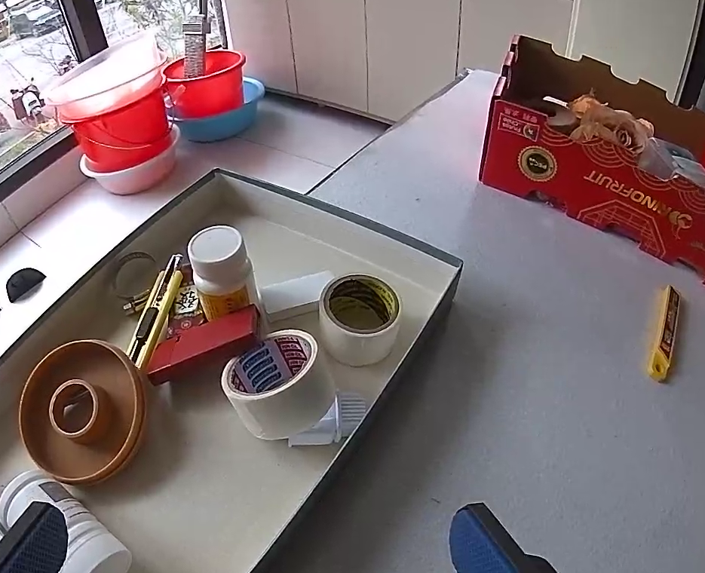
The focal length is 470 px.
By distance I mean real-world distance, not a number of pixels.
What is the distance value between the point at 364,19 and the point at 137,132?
0.73m

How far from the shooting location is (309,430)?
0.22m

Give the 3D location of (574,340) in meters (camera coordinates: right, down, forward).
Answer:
(0.157, 0.030, 0.299)

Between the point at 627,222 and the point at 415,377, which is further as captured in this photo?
the point at 627,222

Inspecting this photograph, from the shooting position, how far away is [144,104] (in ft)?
3.74

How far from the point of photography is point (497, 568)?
0.08 metres

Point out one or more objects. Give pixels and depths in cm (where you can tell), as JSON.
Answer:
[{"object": "shallow grey box", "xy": [252, 510], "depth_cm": 20.8}, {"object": "brown ring dish", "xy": [83, 412]}, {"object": "red cardboard fruit box", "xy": [621, 173], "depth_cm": 33.5}, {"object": "yellow-labelled bottle", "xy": [222, 273], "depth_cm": 24.2}, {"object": "red case", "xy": [202, 342], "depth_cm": 24.2}, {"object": "white jar", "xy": [72, 545]}]

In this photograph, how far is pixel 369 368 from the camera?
0.27 metres

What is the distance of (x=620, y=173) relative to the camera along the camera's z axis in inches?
13.23

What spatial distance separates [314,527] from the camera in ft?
0.69

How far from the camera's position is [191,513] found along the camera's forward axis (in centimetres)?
20.4

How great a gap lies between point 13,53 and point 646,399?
165.0cm

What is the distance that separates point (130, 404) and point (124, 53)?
3.738 ft

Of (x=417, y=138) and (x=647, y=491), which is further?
(x=417, y=138)

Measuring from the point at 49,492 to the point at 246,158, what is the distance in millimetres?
1341

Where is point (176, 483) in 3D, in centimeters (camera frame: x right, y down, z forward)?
(-9.0, 10.2, 21.4)

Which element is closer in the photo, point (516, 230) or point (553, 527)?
point (553, 527)

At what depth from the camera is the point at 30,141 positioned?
1213 millimetres
